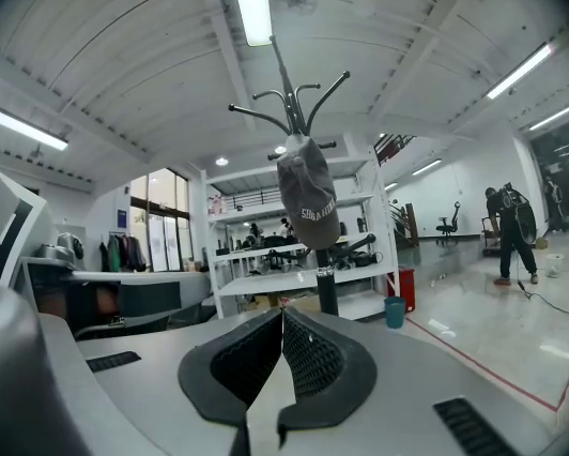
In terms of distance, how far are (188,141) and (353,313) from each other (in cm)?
324.5

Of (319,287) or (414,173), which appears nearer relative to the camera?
(319,287)

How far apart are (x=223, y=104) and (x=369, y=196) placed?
6.721 feet

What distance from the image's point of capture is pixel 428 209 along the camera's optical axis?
3.561m

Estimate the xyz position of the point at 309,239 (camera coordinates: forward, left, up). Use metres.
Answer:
(0.377, -0.060, -0.027)

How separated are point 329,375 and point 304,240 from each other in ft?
1.087

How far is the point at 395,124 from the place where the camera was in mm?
2140

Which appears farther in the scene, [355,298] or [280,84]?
[355,298]

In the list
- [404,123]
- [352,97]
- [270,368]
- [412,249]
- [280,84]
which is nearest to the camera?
[270,368]

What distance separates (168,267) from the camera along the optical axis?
472.8cm

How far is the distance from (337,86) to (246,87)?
5.609 feet

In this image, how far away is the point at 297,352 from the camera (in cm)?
8.4

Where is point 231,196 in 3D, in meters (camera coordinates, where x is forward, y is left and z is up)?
(2.233, 0.760, 0.457)

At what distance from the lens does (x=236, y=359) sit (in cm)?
6.6

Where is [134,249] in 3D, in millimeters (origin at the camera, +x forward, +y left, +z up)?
(2839, 3402, -476)

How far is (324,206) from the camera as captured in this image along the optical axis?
0.312 m

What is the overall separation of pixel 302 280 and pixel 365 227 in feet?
3.573

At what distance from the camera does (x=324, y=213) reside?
0.323m

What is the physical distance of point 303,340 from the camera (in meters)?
0.081

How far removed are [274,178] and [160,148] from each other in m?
1.969

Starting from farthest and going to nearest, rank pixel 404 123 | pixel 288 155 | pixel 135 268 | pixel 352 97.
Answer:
1. pixel 135 268
2. pixel 404 123
3. pixel 352 97
4. pixel 288 155

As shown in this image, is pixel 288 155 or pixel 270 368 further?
pixel 288 155

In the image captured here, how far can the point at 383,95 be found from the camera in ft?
5.353
